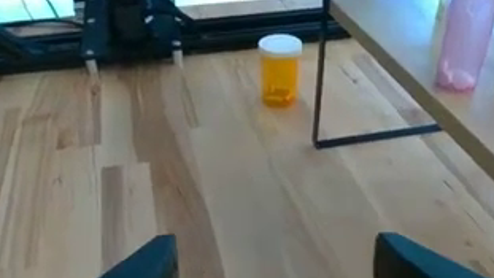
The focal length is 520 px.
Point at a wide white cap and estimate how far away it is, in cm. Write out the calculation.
Position in the image: (280, 45)
Endpoints: (259, 46), (302, 46)
Span in pixels = 302 - 259 = 43 px
Actual span ≈ 4.4 cm
Depth = focal length × actual span / span in pixels = 520 × 4.4 / 43 = 53.2 cm
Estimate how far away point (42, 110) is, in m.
0.56
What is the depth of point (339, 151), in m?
0.49
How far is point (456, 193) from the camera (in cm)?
43.7
